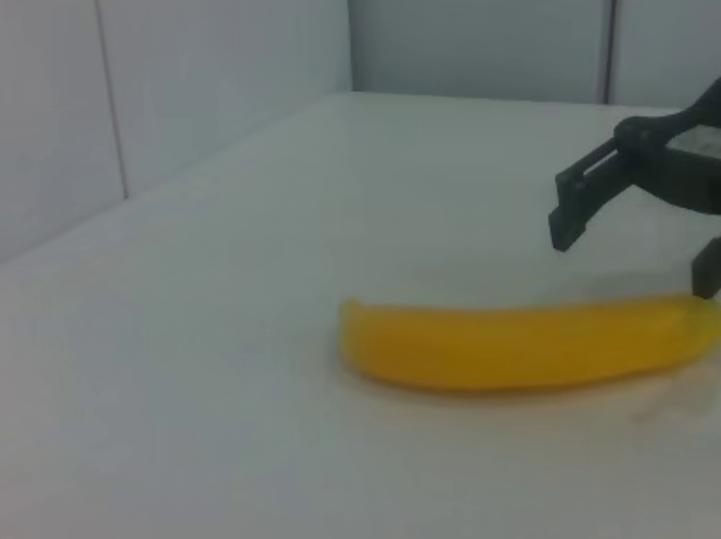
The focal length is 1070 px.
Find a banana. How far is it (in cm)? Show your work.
Pixel: (573, 344)
Opposite edges: (341, 346), (720, 341)
Apparent size = √((720 − 341)² + (346 − 341)²) = 379 px
Actual size ≈ 17.3 cm
Distance from the camera = focal length × actual size / apparent size = 1070 × 17.3 / 379 = 48.8 cm
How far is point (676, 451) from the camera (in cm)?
43.4
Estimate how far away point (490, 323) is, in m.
0.485
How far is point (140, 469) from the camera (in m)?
0.442
